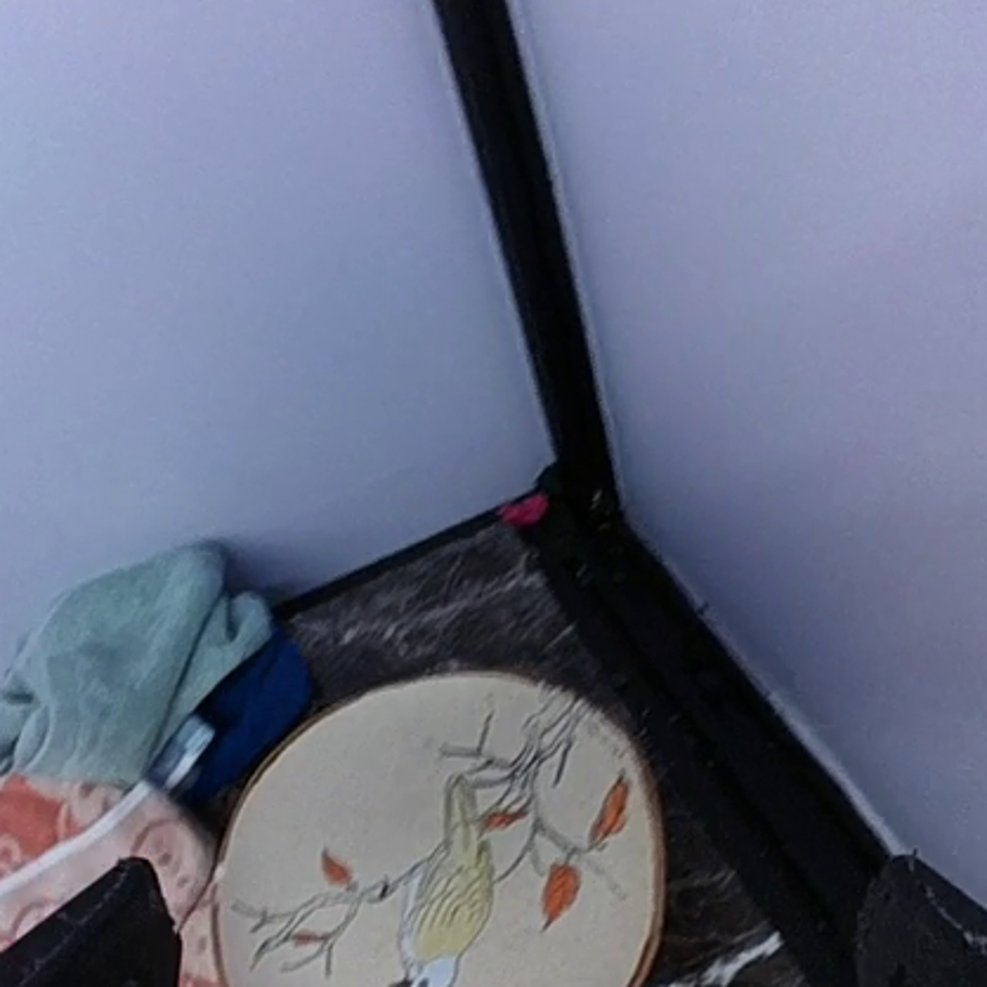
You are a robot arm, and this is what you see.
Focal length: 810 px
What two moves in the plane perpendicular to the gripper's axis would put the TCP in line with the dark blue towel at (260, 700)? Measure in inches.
left by 5 in, down by 7 in

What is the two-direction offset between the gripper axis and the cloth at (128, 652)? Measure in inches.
left by 7 in, down by 5 in

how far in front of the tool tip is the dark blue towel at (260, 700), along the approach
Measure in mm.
around 250 mm

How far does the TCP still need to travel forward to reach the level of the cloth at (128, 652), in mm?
around 232 mm

